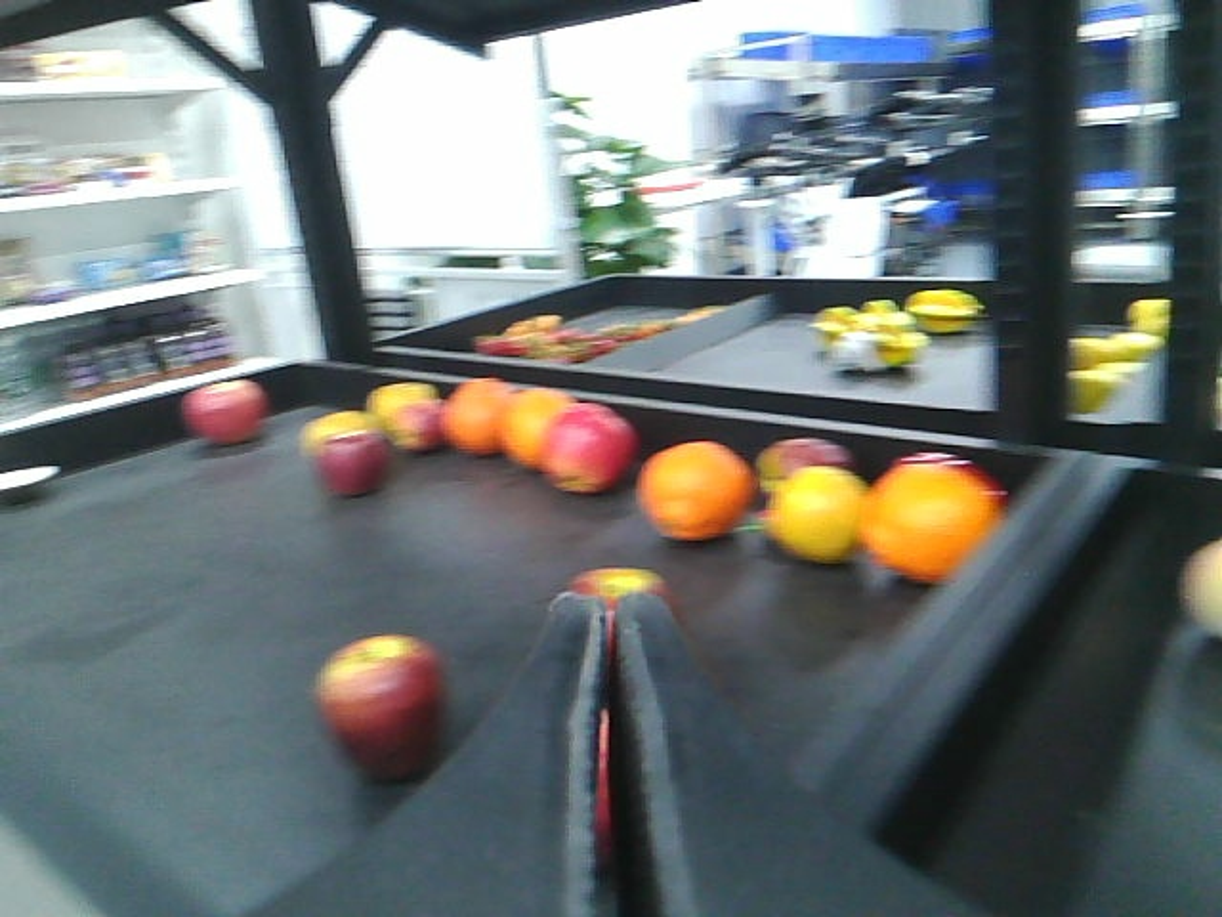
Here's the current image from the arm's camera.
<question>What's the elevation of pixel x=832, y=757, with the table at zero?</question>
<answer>Approximately 2.7in.</answer>
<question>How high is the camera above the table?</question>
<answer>Approximately 14.3in.</answer>
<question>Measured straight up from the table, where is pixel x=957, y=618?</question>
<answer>Approximately 2.6in.</answer>
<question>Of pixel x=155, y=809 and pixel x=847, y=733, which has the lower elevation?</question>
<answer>Pixel x=155, y=809.</answer>
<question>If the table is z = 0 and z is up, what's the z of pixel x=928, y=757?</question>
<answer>Approximately 2.6in.</answer>
